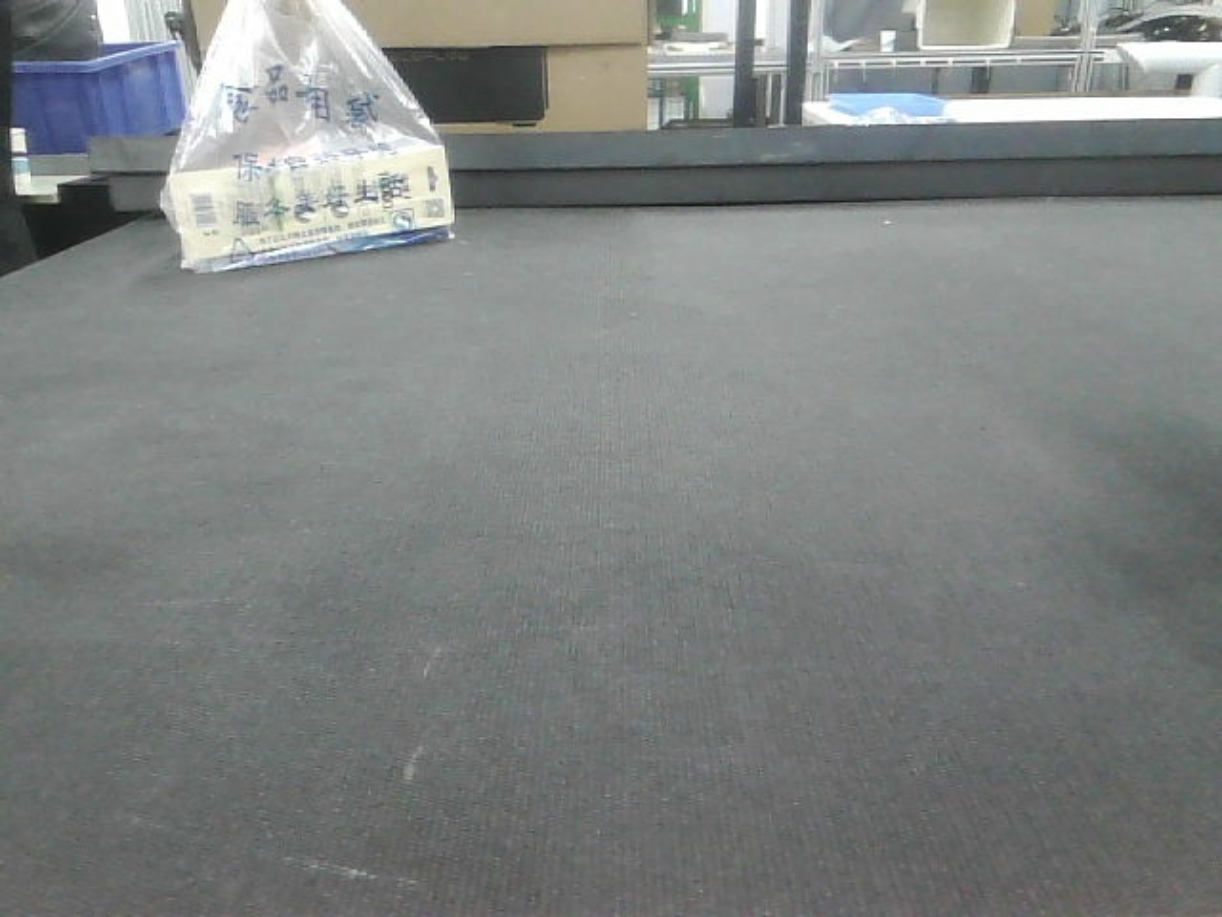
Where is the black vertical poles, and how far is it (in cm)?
(743, 98), 201.9 cm
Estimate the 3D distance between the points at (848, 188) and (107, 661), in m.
0.91
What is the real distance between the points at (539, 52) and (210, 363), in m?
0.59
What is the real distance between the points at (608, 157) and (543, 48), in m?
0.14
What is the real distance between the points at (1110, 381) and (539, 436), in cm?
32.4
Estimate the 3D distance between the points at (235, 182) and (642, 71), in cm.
46.2
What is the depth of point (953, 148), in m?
1.00
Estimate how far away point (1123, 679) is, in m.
0.29
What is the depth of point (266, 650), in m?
0.31
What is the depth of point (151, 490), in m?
0.43
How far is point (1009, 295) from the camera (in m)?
0.69
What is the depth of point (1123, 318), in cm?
63.0
